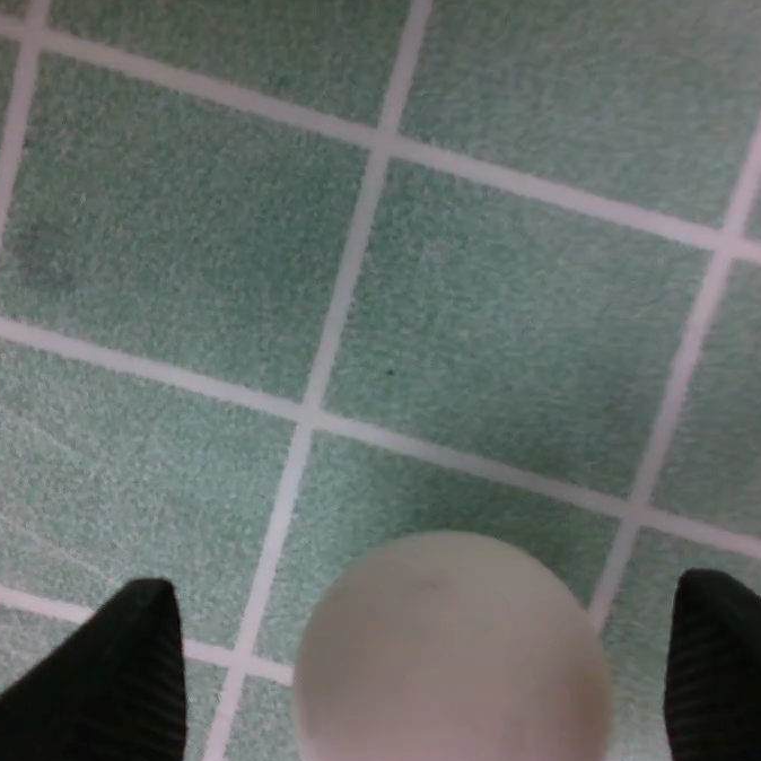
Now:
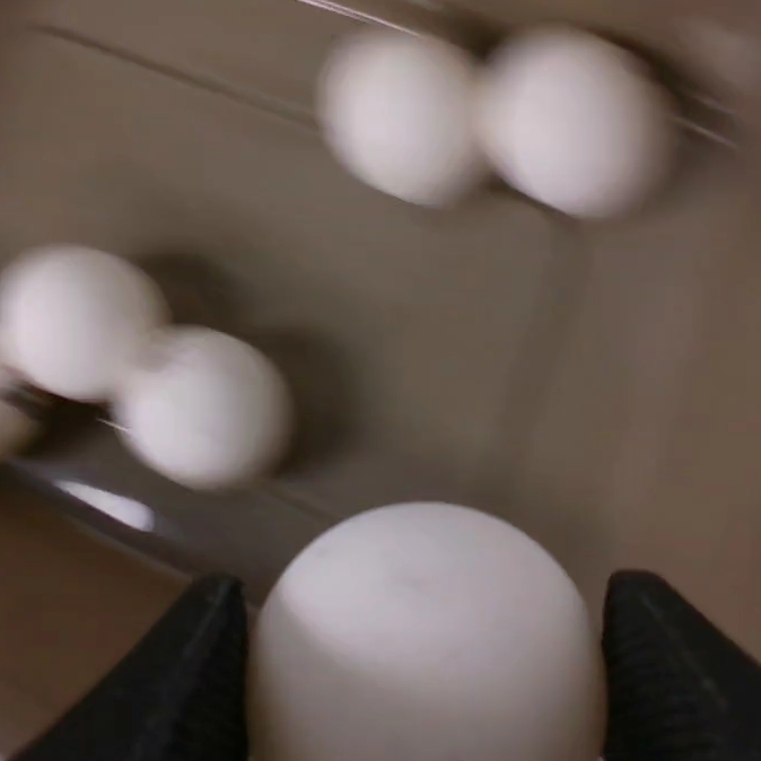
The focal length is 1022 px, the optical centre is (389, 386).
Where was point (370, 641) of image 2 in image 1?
moved
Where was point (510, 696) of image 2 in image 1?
moved
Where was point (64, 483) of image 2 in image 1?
out of view
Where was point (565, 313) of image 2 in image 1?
out of view
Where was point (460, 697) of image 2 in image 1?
moved
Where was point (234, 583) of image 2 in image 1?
on the gripper
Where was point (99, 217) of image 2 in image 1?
out of view
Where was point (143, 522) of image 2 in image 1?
out of view
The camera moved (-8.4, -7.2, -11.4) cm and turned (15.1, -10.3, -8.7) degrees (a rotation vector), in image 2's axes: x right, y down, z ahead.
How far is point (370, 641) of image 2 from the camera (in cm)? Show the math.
Same point in image 1: it moved, so can't triangulate
Depth ≈ 9.2 cm
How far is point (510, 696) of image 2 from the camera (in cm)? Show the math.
Same point in image 1: it moved, so can't triangulate
Depth ≈ 9.0 cm
